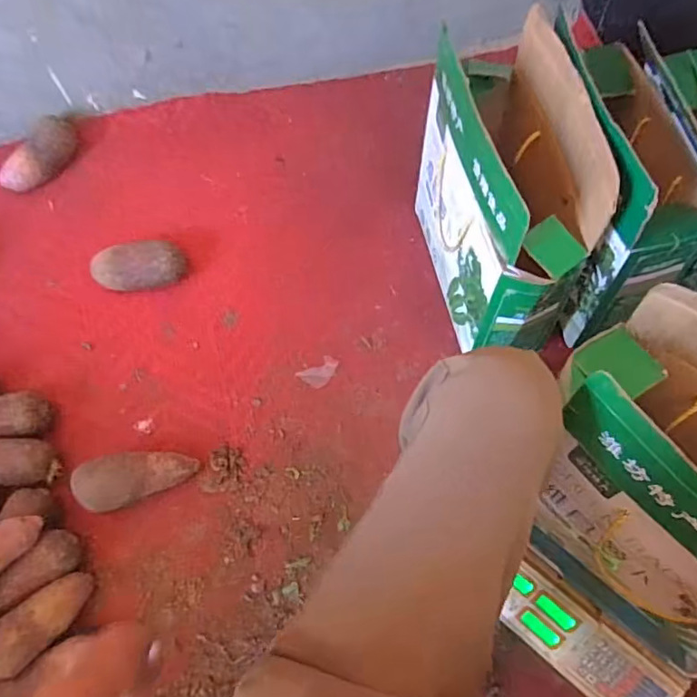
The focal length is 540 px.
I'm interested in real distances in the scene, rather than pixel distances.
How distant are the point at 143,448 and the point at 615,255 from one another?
750 millimetres

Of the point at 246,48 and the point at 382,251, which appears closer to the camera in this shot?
the point at 382,251

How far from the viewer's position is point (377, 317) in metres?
0.98

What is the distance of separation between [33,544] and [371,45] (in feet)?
3.44

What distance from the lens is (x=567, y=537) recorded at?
604 mm

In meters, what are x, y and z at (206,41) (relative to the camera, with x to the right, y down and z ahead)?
(-0.246, -0.536, 1.115)

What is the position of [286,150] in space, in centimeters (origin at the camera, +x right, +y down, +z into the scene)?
(-11.2, -37.3, 115.8)

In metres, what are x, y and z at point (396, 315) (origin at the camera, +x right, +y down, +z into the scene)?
(0.089, -0.049, 0.969)

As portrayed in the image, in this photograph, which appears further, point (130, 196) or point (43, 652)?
point (130, 196)

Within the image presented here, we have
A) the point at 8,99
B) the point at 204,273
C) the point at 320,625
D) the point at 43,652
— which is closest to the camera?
the point at 320,625

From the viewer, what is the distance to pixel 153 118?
116.2 centimetres

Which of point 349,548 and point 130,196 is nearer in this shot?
point 349,548

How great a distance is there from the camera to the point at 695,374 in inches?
20.07

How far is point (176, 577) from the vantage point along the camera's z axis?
0.77m

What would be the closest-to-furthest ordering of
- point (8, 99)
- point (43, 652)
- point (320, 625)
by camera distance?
1. point (320, 625)
2. point (43, 652)
3. point (8, 99)

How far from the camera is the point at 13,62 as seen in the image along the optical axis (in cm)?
107.1

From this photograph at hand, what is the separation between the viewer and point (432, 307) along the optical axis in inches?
38.00

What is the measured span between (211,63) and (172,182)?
236 millimetres

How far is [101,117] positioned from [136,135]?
7.6 centimetres

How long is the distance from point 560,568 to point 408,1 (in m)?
1.02

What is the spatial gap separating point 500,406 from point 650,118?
2.146ft

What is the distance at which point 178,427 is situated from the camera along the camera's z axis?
2.926 feet

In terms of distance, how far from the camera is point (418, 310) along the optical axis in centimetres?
96.6
